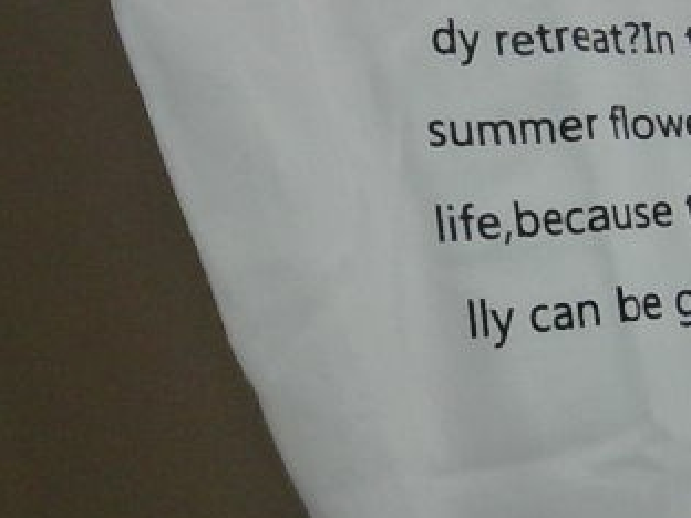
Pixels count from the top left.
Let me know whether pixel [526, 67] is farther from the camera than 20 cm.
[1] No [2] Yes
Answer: 2
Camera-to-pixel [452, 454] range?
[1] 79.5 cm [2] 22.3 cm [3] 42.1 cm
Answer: 2
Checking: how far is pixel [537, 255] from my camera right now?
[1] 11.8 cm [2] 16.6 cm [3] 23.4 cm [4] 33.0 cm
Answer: 3
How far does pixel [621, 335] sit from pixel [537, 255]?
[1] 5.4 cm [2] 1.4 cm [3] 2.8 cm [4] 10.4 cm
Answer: 3
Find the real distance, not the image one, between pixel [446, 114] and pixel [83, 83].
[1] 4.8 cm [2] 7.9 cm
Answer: 2
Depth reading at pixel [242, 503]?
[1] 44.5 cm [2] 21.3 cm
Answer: 2
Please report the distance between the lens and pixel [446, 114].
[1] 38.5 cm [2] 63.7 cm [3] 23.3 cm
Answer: 3
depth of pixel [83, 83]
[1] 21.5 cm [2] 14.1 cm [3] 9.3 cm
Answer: 1
